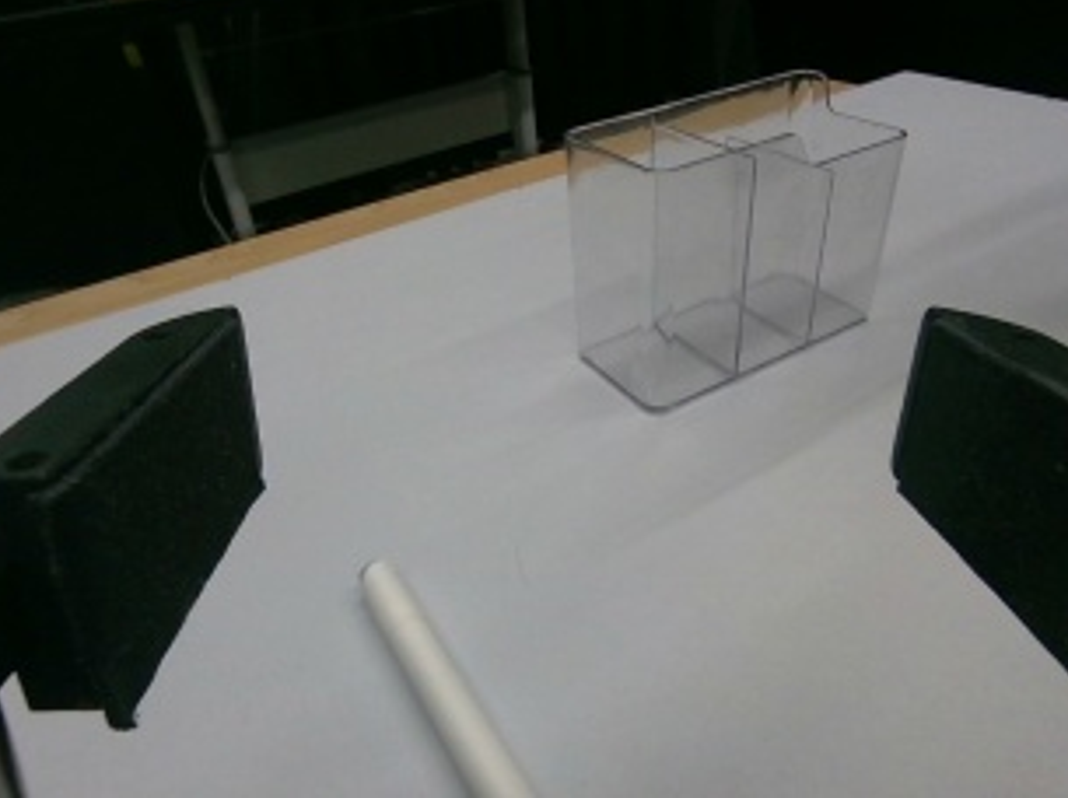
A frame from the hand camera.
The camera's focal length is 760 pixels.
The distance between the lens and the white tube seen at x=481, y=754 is 19 centimeters.
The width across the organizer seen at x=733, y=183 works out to 13 centimeters.
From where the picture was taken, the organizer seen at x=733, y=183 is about 27 centimeters away.
